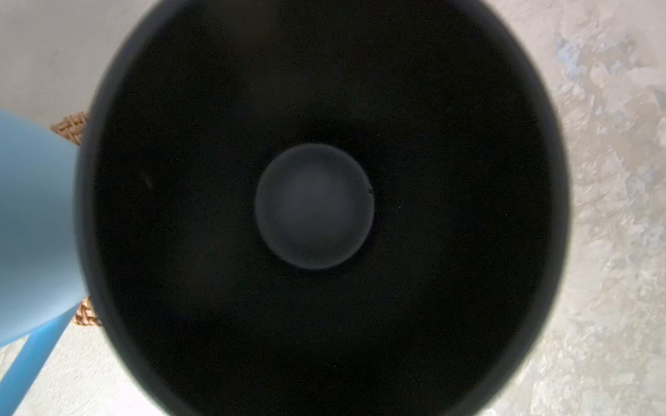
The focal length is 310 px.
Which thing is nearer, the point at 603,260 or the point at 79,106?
the point at 79,106

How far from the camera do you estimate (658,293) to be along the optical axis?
18.0 centimetres

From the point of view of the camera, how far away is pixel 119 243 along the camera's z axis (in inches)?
2.28

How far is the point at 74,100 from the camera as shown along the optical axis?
0.15 meters

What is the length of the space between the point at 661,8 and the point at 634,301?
151 millimetres

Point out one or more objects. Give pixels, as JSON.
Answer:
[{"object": "black cup", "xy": [321, 193]}]

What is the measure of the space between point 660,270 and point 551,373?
77mm

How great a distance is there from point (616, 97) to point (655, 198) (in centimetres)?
5.5

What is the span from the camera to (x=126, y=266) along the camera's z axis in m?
0.06

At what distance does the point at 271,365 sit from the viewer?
79mm

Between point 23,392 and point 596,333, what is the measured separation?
263mm

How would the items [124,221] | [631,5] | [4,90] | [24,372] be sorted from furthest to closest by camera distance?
1. [631,5]
2. [4,90]
3. [24,372]
4. [124,221]

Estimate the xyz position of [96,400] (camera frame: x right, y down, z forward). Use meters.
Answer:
(-0.125, 0.095, 0.153)

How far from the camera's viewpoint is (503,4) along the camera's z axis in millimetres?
177

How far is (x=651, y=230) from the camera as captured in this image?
0.593 ft

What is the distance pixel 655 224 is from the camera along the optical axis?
0.18 metres

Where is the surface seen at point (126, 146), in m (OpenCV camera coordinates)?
(-0.043, -0.012, 0.059)

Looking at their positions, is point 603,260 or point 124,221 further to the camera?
point 603,260
